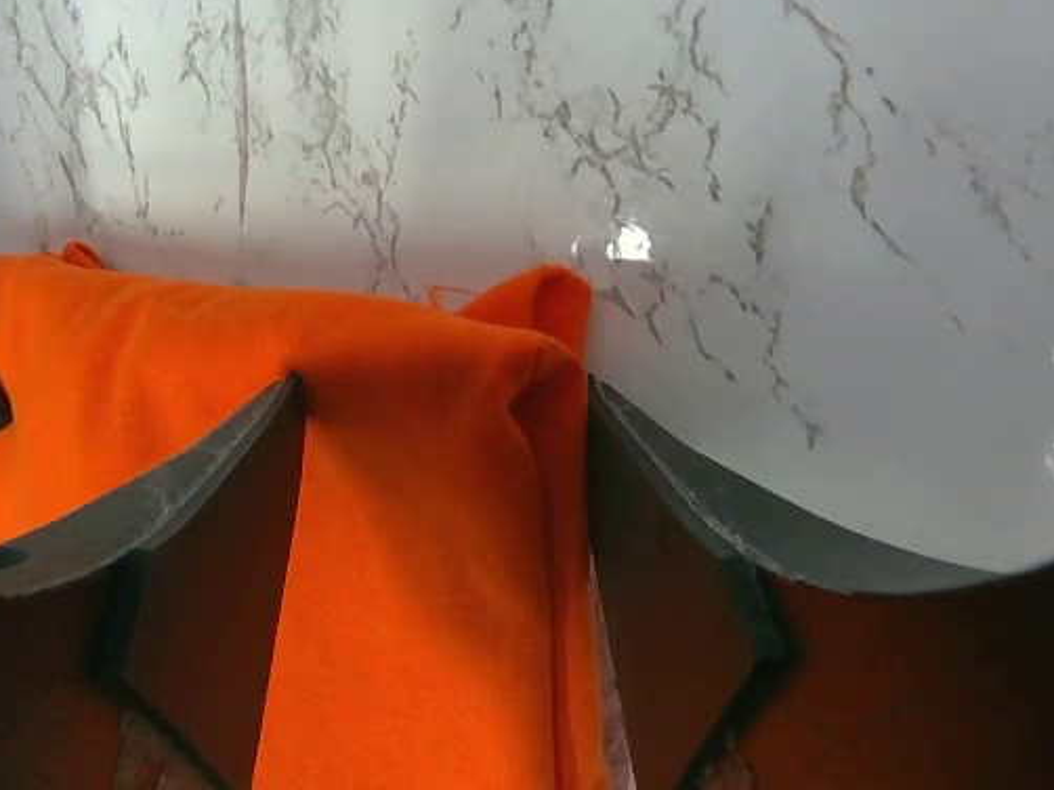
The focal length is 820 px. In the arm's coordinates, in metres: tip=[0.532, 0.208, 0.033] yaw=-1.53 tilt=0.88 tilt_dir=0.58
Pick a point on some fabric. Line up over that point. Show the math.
Fabric: pixel (433, 664)
Spot straight below the gripper: (439, 402)
Error right in the image ≈ 0.006 m
Error up in the image ≈ -0.043 m
Image right, in the arm's axes = (cos(yaw), sin(yaw)) = (cos(-1.53), sin(-1.53)) = (0.041, -0.999)
Image up, in the arm's axes = (-sin(yaw), cos(yaw)) = (0.999, 0.041)
Move = error right × image right + error up × image up = 0.006 × (0.041, -0.999) + (-0.043) × (0.999, 0.041) = (-0.043, -0.008) m
Target = tip + move = (0.532, 0.208) + (-0.043, -0.008) = (0.489, 0.200) m
Length of the move = √((-0.043)² + (-0.008)²) = 0.044 m
Lined up already (within 0.02 m)? 0.044 ≥ 0.02, so no
